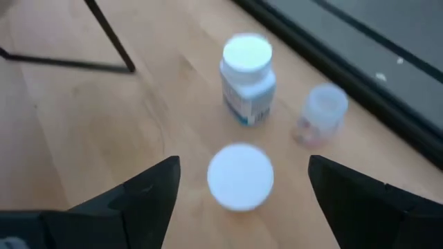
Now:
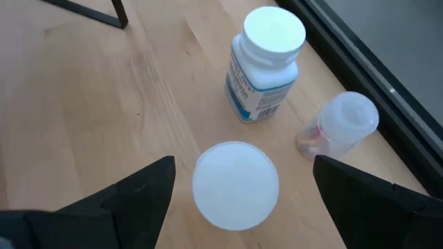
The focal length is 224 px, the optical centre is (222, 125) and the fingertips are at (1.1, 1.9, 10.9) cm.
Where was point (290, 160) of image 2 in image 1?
[290, 150]
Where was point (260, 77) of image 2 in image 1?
[245, 90]
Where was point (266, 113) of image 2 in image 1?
[261, 115]
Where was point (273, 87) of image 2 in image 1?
[258, 95]
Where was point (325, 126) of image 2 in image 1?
[309, 117]
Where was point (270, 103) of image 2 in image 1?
[260, 108]
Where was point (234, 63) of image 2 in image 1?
[224, 82]
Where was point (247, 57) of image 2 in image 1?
[231, 77]
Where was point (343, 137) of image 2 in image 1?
[325, 123]
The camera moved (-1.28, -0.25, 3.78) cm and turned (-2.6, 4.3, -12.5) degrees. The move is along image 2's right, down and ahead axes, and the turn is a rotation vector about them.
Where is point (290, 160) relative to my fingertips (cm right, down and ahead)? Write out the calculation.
Same point in image 1: (290, 150)
Lens distortion: small
Corrected for the turn = (290, 150) rotated by (2.6, -4.3, 12.5) degrees = (266, 151)
Parallax in x = 266 - 290 = -24 px
Pixels from centre = 266 - 222 = 44 px
Depth = (focal length · move right - pixels from centre · move ahead) / parallax = (224 · (-1.28) - 44 · 3.78) / (-24) = (-286.72 - 166.32) / (-24) = -453.04 / (-24) = 18.9 cm
Right of the camera = (x - centre x) · depth / focal length = (290 - 222) · 18.9 / 224 = 5.7 cm
Down from the camera = (y - centre y) · depth / focal length = (160 - 125) · 18.9 / 224 = 3.0 cm
Offset = (right, down, depth) - fingertips = (5.7, 3.0, 18.9) - (1.1, 1.9, 10.9) = (4.6, 1.1, 8.0) cm
Between the fingers? no
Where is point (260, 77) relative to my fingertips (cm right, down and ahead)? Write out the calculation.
Same point in image 1: (245, 90)
Lens distortion: small
Corrected for the turn = (245, 90) rotated by (2.6, -4.3, 12.5) degrees = (236, 84)
Parallax in x = 236 - 260 = -24 px
Pixels from centre = 236 - 222 = 14 px
Depth = (focal length · move right - pixels from centre · move ahead) / parallax = (224 · (-1.28) - 14 · 3.78) / (-24) = (-286.72 - 52.92) / (-24) = -339.64 / (-24) = 14.2 cm
Right of the camera = (x - centre x) · depth / focal length = (260 - 222) · 14.2 / 224 = 2.4 cm
Down from the camera = (y - centre y) · depth / focal length = (77 - 125) · 14.2 / 224 = -3.0 cm
Offset = (right, down, depth) - fingertips = (2.4, -3.0, 14.2) - (1.1, 1.9, 10.9) = (1.3, -4.9, 3.3) cm
Between the fingers? no
